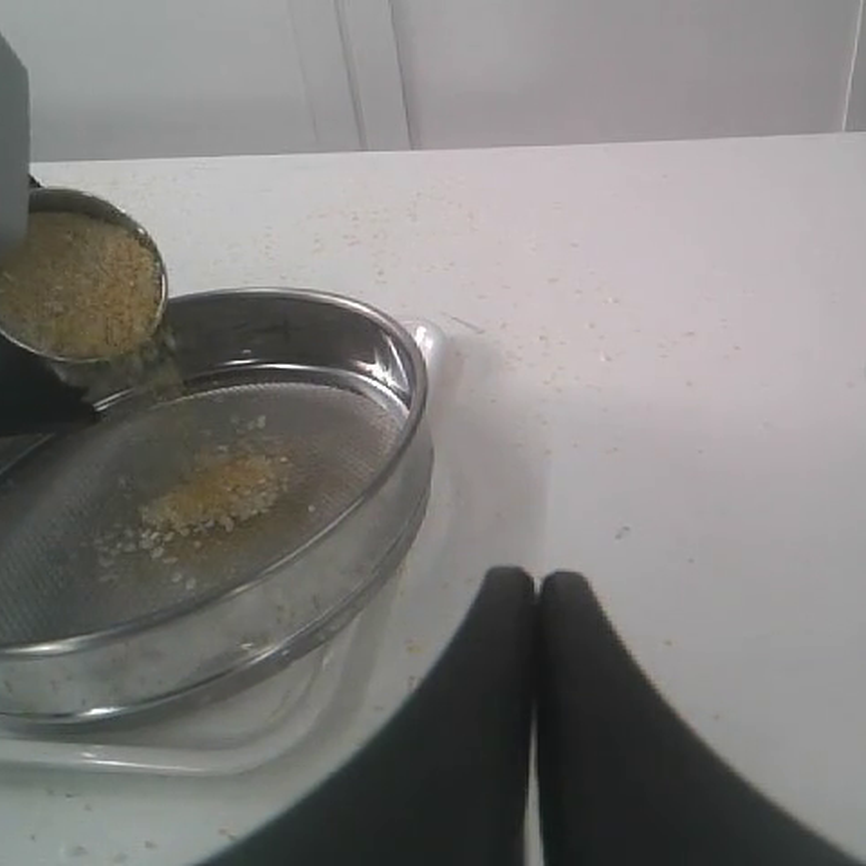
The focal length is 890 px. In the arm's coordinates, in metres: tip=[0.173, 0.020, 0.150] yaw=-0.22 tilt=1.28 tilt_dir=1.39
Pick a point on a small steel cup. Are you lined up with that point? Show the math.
Small steel cup: pixel (71, 278)
Spot straight below the gripper: below the picture
Gap right in the picture ~ -0.165 m
Gap up in the picture ~ 0.195 m
Picture right, in the arm's axes = (cos(yaw), sin(yaw)) = (cos(-0.22), sin(-0.22)) = (0.976, -0.218)
Picture up, in the arm's axes = (-sin(yaw), cos(yaw)) = (0.218, 0.976)
Move = gap right * picture right + gap up * picture up = -0.165 * (0.976, -0.218) + 0.195 * (0.218, 0.976) = (-0.119, 0.226) m
New position = tip + move = (0.173, 0.020) + (-0.119, 0.226) = (0.054, 0.246) m
Distance to move = sqrt((-0.119)**2 + 0.226**2) = 0.255 m
Lined up (within 0.02 m)? 0.255 >= 0.02, so no
